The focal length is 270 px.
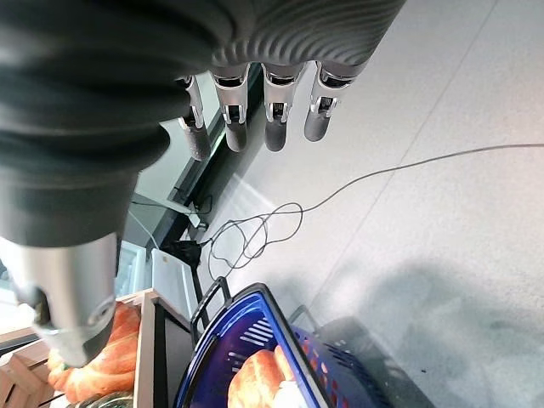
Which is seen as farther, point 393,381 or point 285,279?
point 285,279

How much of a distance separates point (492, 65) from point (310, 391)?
94.3 cm

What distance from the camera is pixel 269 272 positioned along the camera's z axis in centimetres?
114.9

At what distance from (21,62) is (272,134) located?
0.486 feet

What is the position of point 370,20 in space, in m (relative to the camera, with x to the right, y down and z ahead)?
(0.029, -0.050, 0.070)

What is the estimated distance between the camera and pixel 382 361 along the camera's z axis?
0.654 m

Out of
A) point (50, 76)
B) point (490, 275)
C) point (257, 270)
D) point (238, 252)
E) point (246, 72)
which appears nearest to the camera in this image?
point (50, 76)

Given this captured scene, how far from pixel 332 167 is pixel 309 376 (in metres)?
0.901

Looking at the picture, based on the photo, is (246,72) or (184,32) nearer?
(184,32)

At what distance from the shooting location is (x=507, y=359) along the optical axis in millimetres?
489

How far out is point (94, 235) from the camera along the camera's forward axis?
0.216 ft

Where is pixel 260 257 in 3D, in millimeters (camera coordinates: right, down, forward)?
(12, 195, 1251)

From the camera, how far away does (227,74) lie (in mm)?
120

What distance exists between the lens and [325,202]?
105.1 cm

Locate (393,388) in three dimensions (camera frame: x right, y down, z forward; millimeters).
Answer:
(309, 394, 612)

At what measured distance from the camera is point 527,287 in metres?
0.511

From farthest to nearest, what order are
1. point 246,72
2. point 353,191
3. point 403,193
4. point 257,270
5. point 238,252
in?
point 238,252, point 257,270, point 353,191, point 403,193, point 246,72

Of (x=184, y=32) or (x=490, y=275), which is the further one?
(x=490, y=275)

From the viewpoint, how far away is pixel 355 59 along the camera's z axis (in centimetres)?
8.4

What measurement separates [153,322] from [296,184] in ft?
2.739

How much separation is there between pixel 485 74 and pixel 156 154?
1010 mm

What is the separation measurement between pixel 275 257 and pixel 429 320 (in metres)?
0.629

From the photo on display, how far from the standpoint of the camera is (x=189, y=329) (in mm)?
817
